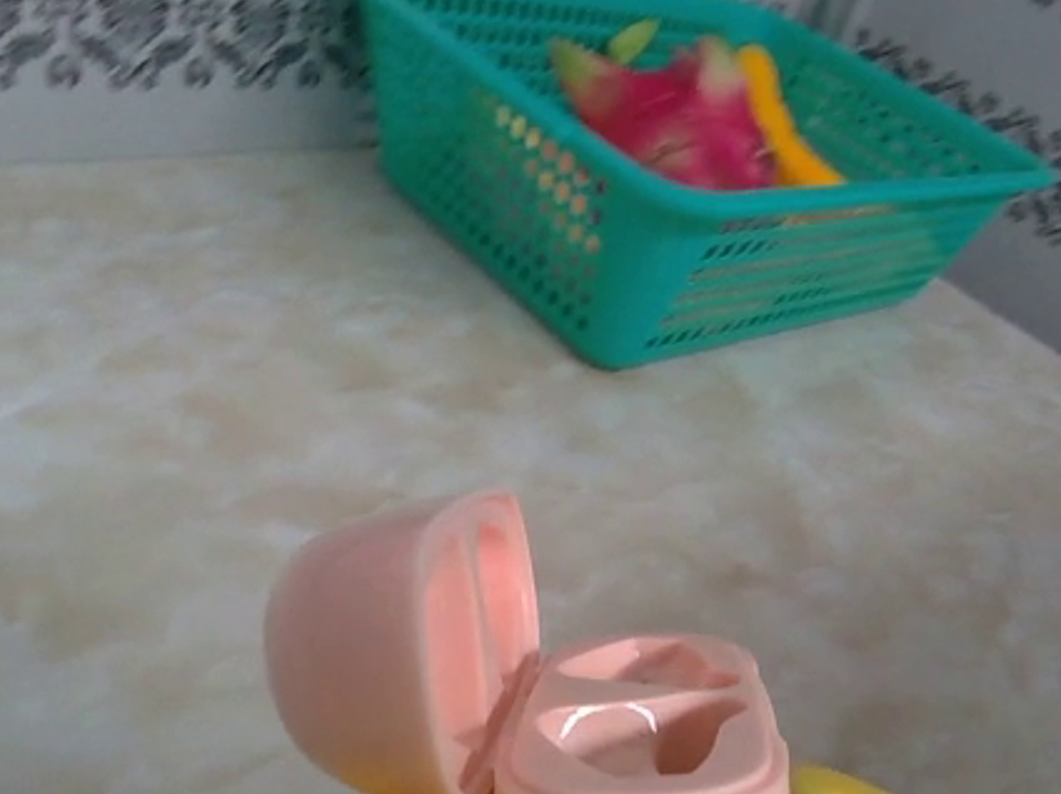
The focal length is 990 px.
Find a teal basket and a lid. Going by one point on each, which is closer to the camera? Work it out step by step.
Teal basket: pixel (640, 265), depth ≈ 39.4 cm
Lid: pixel (400, 617), depth ≈ 6.5 cm
Depths: 6.5 < 39.4
Closer to the camera: lid
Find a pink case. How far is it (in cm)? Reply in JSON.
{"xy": [627, 755], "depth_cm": 7.7}
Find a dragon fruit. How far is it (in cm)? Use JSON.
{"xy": [677, 116], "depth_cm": 47.6}
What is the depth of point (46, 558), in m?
0.277
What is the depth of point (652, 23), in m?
0.612
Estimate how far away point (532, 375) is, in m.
0.427
